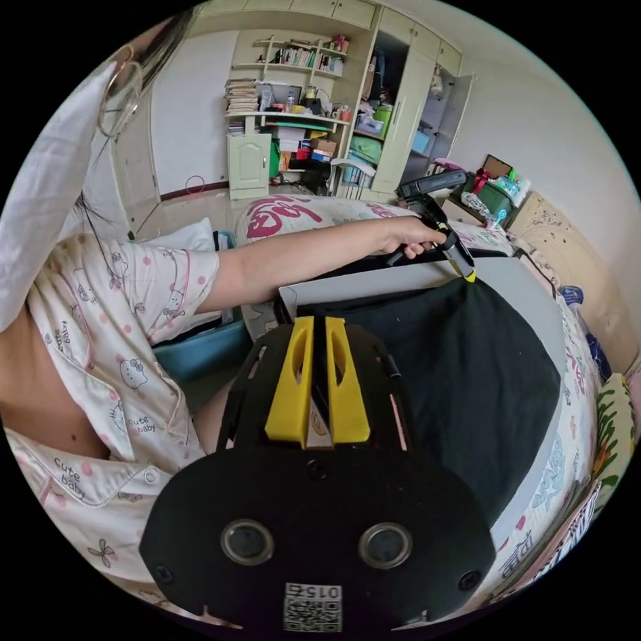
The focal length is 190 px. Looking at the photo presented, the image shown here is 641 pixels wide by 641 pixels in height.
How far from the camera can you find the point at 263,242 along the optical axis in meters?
0.32

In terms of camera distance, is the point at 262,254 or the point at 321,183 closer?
the point at 262,254

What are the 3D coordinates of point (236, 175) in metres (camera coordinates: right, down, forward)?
(-1.197, -2.080, 2.124)

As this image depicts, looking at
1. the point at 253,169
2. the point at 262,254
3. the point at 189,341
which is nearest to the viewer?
the point at 262,254

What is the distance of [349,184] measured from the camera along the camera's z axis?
9.457 feet

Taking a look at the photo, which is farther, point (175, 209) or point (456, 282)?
point (175, 209)

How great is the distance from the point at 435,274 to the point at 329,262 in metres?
0.30

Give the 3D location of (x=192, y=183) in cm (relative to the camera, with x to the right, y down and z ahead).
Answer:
(-225.4, -245.4, 241.4)

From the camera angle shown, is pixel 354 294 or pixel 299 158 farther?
pixel 299 158

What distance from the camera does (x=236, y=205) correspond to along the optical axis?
2332 millimetres

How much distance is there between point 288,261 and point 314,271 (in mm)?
53

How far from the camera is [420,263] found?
1.506 ft

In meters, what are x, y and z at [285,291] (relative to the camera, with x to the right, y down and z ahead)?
(-0.060, -0.050, 0.325)

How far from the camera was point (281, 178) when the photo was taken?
2988 mm

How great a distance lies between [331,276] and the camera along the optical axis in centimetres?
37.8

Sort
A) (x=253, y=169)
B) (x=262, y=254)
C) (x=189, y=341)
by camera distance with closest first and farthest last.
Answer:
(x=262, y=254) → (x=189, y=341) → (x=253, y=169)

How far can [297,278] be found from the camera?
0.34m

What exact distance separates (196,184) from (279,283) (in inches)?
150.62

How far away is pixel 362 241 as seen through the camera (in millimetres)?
343

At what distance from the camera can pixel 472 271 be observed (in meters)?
0.39

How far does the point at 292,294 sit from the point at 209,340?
45.6 centimetres

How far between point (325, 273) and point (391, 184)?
385.1cm

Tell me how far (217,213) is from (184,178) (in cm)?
142.8
